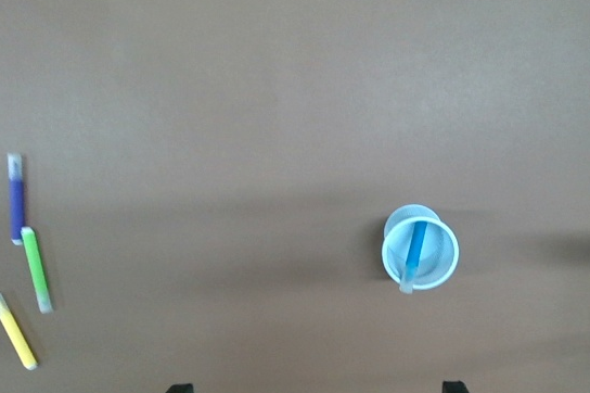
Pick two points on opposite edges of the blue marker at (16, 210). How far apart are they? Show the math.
Physical size ≈ 13.4 cm
Edge pixels: (14, 153), (18, 244)
Size in the image = √((18 − 14)² + (244 − 153)²) = 91 px
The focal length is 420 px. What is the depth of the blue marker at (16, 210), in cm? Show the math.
Distance = focal length × physical size ÷ size in the image = 420 × 13.4 ÷ 91 = 61.8 cm
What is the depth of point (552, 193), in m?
0.566
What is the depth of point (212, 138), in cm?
58.1
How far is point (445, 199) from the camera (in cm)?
57.8
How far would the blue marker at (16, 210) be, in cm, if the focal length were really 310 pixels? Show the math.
Distance = focal length × physical size ÷ size in the image = 310 × 13.4 ÷ 91 = 45.6 cm
